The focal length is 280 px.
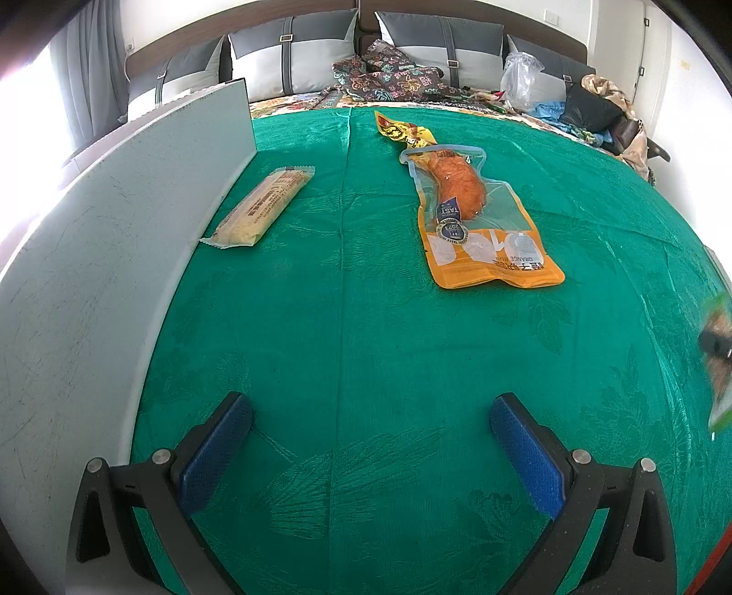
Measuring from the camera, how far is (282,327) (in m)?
0.134

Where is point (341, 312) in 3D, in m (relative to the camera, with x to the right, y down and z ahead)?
(-0.014, -0.001, 0.139)

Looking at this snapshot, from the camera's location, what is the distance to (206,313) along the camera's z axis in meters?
0.140

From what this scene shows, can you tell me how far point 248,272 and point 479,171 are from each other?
0.751 ft

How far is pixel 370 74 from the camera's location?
2.250 feet

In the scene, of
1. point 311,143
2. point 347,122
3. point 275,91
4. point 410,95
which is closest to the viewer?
point 311,143

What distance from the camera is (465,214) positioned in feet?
0.580

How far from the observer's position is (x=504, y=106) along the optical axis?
752 mm

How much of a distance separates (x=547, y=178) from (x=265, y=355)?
1.093 feet

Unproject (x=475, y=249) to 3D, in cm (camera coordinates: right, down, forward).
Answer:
(6.4, -4.0, 16.0)

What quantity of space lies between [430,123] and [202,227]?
34.4 cm

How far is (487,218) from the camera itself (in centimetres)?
17.8

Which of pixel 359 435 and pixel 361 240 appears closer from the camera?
pixel 359 435

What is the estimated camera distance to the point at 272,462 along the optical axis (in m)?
0.097

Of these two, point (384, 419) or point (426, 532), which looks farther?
point (384, 419)

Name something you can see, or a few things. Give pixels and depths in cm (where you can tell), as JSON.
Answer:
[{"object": "orange chicken-leg pouch", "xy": [476, 214], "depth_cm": 17.9}, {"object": "yellow-red packet", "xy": [403, 130], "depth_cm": 27.4}, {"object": "beige wrapped bar", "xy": [260, 208], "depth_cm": 17.5}, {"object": "tall grey-white board", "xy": [114, 228]}]

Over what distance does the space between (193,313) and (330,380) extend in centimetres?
9.2

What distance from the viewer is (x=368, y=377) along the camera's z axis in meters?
0.119
